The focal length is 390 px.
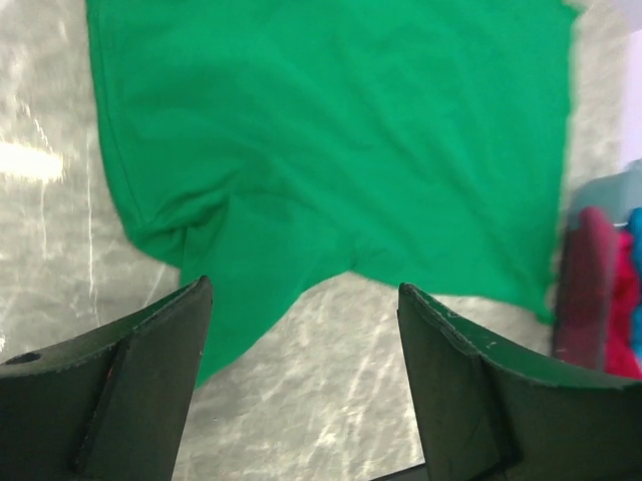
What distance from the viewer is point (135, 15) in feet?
0.776

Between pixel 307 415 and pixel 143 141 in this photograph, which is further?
pixel 307 415

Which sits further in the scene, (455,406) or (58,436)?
(455,406)

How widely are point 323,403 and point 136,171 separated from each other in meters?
0.235

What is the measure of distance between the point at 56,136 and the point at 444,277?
361 mm

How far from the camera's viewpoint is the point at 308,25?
1.013 feet

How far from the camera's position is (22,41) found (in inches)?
8.22

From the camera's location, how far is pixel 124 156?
0.236 meters

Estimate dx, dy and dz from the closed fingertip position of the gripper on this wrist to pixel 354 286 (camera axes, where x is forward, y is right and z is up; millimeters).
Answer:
(202, 37, -21)

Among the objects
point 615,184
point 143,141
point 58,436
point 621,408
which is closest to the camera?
point 621,408

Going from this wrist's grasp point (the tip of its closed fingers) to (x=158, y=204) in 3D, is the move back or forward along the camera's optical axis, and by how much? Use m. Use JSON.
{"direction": "forward", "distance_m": 0.098}

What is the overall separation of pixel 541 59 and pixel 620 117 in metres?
0.309

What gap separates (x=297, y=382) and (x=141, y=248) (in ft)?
0.532

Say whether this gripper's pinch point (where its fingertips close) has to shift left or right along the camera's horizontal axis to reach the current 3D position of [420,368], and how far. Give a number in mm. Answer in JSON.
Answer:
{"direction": "right", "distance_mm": 36}

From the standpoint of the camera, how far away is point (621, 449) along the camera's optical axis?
4.4cm

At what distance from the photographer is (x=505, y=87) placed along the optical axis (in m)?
0.478

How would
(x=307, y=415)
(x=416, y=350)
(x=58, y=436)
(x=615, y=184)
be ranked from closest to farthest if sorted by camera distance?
(x=58, y=436), (x=416, y=350), (x=307, y=415), (x=615, y=184)

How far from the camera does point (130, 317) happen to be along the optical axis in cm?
10.4

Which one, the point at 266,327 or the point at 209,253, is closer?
the point at 209,253

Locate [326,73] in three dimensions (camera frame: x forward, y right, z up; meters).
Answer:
(0.321, 0.006, 0.139)

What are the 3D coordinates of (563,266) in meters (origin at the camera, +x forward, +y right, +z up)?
(0.585, 0.367, -0.035)

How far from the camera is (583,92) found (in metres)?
0.616

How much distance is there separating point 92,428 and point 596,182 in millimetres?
689

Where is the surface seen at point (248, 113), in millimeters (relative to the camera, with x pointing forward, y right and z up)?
(282, -51, 93)

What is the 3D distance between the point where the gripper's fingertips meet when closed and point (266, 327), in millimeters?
142

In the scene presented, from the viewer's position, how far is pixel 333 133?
327mm

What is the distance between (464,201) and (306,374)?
0.841 feet
